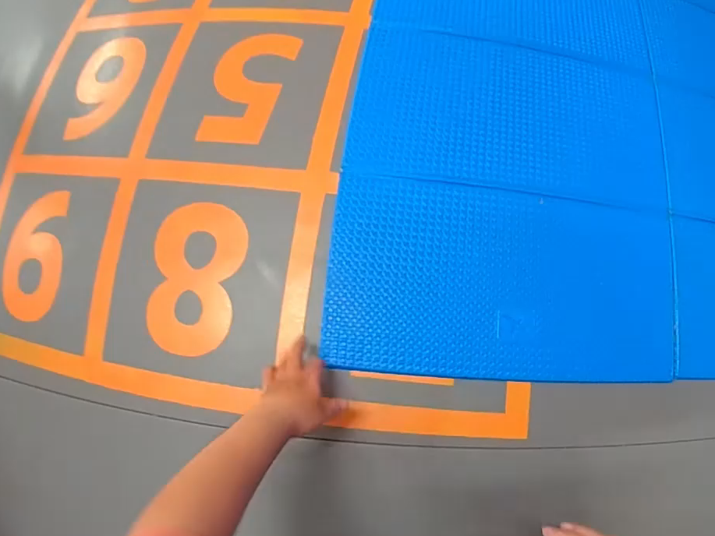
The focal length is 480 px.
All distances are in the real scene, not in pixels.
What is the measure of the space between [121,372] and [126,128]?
18.99 inches

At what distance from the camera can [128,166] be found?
33.80 inches

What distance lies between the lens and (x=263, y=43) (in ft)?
2.964

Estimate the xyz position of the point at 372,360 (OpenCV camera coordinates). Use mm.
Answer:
(21, 143, 742)

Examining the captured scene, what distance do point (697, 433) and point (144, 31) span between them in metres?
1.467

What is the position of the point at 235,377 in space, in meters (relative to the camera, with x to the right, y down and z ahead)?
(-0.201, 0.170, 0.740)

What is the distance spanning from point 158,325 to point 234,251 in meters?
0.184

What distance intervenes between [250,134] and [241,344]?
37.5 centimetres

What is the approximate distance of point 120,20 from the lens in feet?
3.253

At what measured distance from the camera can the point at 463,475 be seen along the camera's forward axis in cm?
70.8

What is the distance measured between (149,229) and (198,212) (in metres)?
0.105

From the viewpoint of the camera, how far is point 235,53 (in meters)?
0.899

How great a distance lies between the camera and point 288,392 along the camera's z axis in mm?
573

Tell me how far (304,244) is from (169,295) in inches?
9.97

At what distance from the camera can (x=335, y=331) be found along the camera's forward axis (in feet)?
2.457

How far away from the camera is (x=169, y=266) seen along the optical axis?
2.605 ft

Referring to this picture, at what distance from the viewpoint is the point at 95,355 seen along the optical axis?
0.764 m

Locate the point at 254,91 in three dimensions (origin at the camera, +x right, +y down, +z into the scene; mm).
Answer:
(-215, -335, 875)
